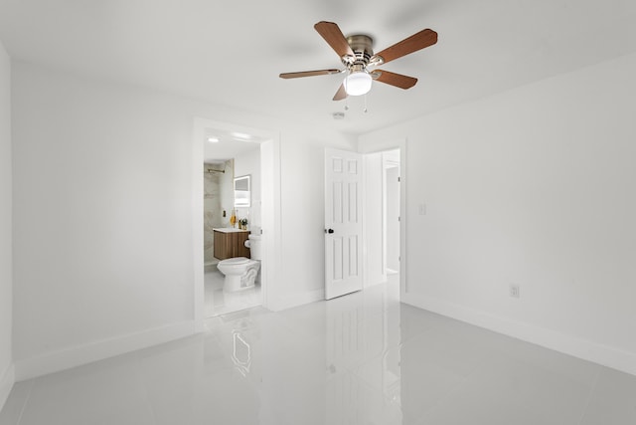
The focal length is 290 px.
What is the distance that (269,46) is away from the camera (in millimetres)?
1961

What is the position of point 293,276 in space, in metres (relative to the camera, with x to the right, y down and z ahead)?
(-0.31, 0.81, 3.64)

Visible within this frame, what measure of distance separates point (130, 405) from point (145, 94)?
2.47m

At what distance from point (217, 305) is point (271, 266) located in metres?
0.94

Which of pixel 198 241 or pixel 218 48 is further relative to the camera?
pixel 198 241

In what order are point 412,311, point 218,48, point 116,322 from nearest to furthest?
point 218,48 < point 116,322 < point 412,311

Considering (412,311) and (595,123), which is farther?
(412,311)

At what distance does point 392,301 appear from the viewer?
3.77m

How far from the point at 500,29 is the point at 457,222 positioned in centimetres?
192

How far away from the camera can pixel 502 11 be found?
163 cm

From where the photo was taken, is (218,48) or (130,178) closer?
(218,48)

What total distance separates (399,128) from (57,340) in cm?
406

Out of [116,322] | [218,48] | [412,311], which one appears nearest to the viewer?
[218,48]

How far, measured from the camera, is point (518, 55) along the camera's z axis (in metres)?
2.11

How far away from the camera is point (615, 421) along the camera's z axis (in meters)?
1.65

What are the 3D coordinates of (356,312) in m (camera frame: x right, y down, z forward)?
(0.46, 1.18, 3.40)

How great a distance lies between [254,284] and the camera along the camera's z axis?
464 centimetres

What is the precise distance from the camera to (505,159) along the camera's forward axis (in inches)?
110

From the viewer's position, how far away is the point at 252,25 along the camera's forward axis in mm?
1742

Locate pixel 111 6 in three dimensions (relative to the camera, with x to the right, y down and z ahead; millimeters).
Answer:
(-1131, -1128, 1566)

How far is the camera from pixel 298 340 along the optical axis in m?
2.68

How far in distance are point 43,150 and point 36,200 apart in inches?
15.2

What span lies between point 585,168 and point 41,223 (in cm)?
435
